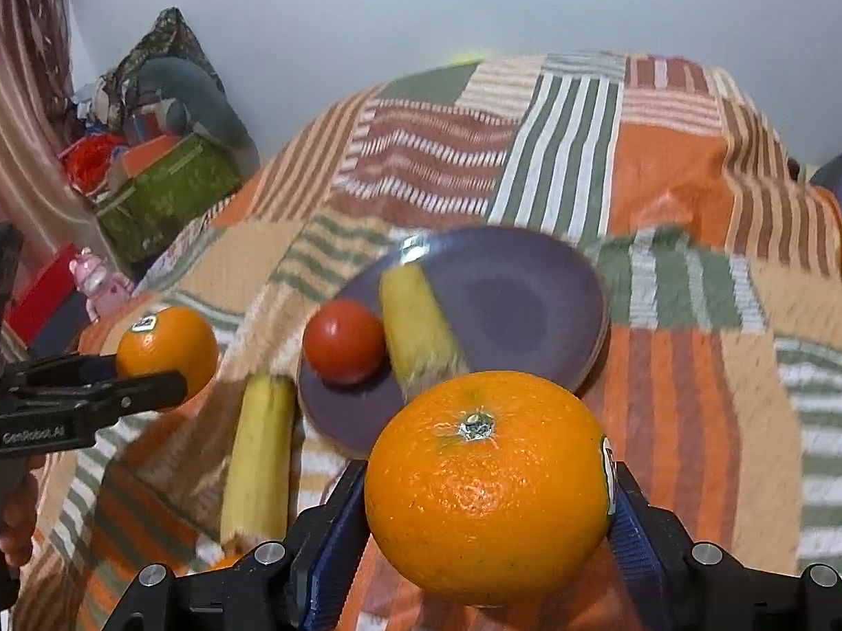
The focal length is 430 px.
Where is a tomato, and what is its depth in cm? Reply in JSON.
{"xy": [344, 342], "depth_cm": 22.5}
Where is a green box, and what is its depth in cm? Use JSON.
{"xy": [167, 196], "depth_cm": 104.1}
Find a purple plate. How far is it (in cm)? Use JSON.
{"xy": [532, 303], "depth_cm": 25.3}
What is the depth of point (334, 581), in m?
0.076
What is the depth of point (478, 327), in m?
0.253
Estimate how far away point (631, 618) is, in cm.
13.3
